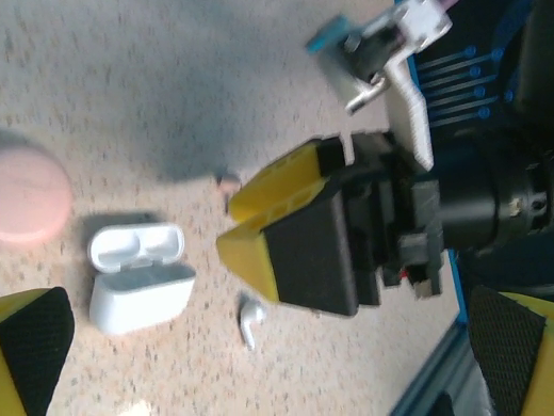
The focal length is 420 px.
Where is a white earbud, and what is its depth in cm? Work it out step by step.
Location: (251, 312)
Endpoints: (244, 339), (257, 301)
Size in the image = sqrt((257 - 244)^2 + (339 - 301)^2) = 40 px
True size: about 2.8 cm
Distance from the camera = focal length * true size / size in the image = 420 * 2.8 / 40 = 29.4 cm
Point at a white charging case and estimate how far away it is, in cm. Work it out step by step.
Location: (143, 285)
Endpoints: (141, 225), (143, 326)
Size in the image = sqrt((143 - 141)^2 + (326 - 225)^2) = 101 px
True size: about 5.5 cm
Distance from the camera = focal length * true size / size in the image = 420 * 5.5 / 101 = 22.9 cm
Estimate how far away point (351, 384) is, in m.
0.39
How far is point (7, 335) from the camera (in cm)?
7.5
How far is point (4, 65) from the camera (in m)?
0.21
